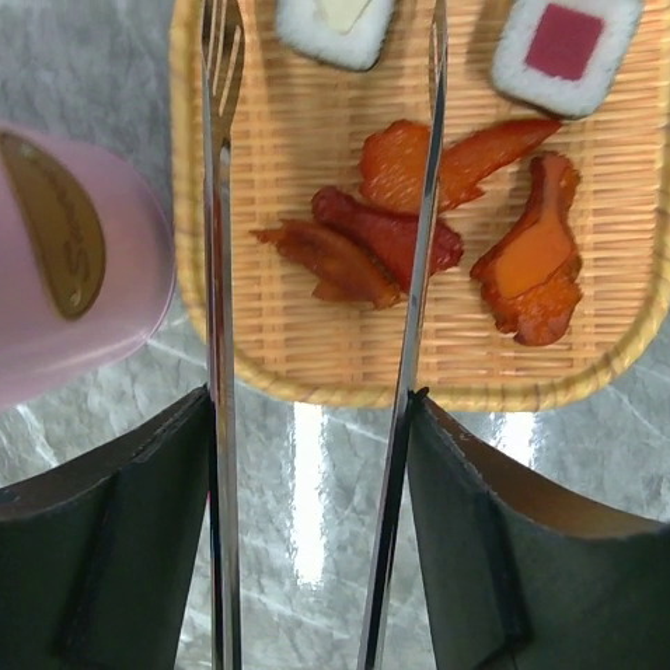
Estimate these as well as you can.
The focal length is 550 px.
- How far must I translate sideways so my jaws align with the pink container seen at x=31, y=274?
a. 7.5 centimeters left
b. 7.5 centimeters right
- a.
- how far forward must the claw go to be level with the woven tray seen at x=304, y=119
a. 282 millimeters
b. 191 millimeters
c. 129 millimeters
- c.
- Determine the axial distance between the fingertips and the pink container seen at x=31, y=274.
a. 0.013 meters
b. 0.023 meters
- b.
